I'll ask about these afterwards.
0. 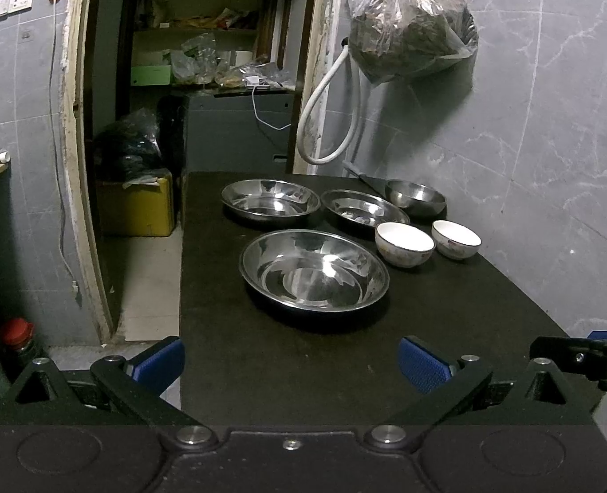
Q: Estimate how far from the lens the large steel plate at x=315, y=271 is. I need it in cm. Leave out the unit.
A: 38.7
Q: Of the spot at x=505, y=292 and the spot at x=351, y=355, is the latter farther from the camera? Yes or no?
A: no
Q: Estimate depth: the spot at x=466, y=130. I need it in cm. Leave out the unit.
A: 55.4
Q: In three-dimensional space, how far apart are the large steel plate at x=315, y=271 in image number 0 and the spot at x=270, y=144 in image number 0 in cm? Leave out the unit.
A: 106.2
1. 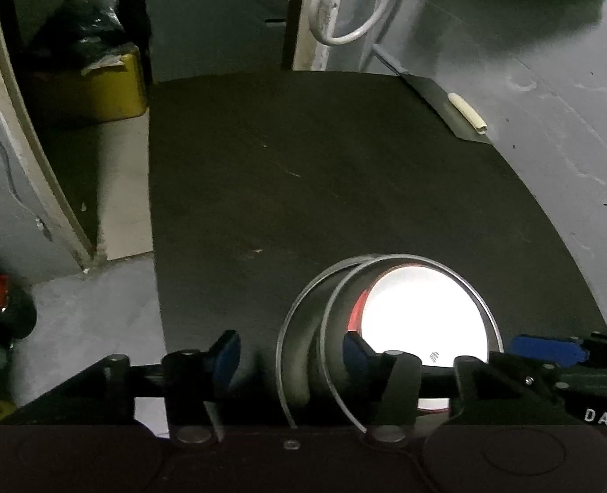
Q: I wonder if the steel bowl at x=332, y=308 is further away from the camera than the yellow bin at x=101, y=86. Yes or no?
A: no
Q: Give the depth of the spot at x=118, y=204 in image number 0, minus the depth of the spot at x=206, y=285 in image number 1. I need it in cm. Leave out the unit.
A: 142.6
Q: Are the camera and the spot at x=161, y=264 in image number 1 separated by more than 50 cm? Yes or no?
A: no
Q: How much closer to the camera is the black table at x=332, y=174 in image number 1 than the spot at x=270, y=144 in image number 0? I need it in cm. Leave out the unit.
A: 100.2
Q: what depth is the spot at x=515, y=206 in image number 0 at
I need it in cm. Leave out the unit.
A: 46.0
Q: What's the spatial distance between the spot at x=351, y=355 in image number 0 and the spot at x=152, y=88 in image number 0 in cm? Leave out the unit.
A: 207.5
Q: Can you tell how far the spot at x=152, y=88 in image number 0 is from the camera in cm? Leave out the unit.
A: 175.3
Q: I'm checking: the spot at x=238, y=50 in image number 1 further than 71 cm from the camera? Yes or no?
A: yes
